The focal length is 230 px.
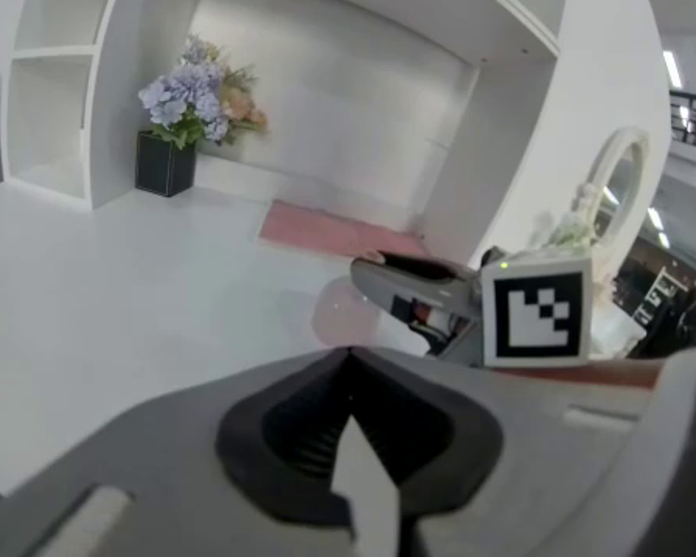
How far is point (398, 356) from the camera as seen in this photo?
0.102 metres

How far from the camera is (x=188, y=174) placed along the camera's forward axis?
1.343 feet

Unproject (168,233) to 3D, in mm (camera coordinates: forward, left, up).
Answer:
(298, 274, 59)

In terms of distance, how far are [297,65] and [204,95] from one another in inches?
9.62

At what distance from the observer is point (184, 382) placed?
17.0 centimetres

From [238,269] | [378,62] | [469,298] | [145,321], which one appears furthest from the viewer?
[378,62]

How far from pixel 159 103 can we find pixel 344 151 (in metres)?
0.392

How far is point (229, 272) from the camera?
0.963 ft

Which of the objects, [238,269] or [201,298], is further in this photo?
[238,269]

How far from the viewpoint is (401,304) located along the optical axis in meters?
0.188

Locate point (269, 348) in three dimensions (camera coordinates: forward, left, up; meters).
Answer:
(0.234, 0.079, -0.073)

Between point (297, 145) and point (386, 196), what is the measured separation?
0.261m

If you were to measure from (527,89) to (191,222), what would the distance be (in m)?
0.689

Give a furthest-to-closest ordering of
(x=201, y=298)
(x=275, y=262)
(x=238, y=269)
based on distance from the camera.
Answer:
(x=275, y=262), (x=238, y=269), (x=201, y=298)

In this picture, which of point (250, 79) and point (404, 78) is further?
point (404, 78)

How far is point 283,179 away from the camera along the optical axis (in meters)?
0.493

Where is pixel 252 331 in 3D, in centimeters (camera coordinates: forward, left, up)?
(24.0, 10.0, -5.9)

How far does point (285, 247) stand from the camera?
383mm

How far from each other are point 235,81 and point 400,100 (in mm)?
378

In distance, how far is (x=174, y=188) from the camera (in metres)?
0.374

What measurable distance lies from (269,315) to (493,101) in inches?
24.53

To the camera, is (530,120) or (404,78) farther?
(404,78)

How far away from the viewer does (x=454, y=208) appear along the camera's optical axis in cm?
52.1
